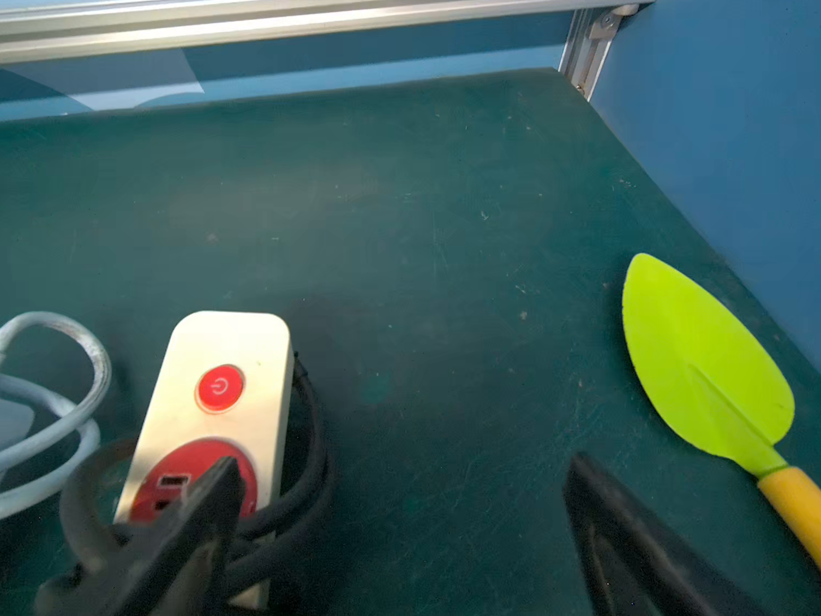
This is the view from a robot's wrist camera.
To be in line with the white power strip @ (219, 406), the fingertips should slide 6.5 cm to the left.
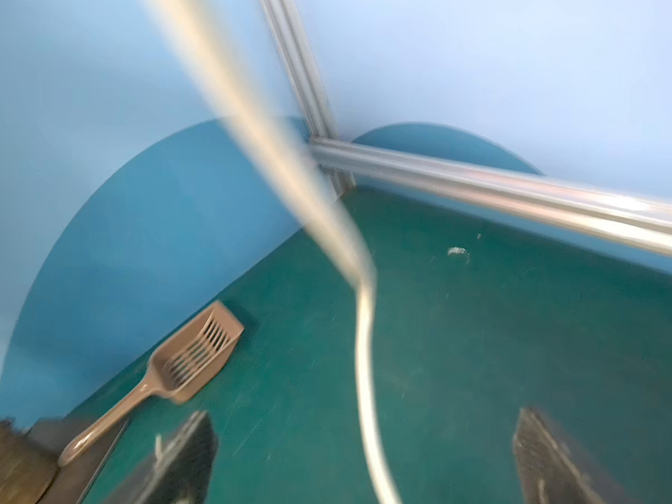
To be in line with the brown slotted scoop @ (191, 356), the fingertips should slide 20.2 cm to the left.
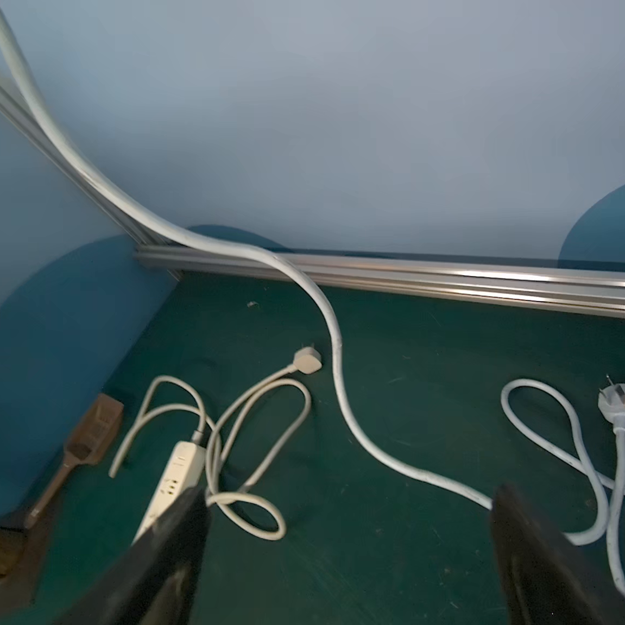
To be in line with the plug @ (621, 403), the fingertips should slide 27.0 cm to the right.
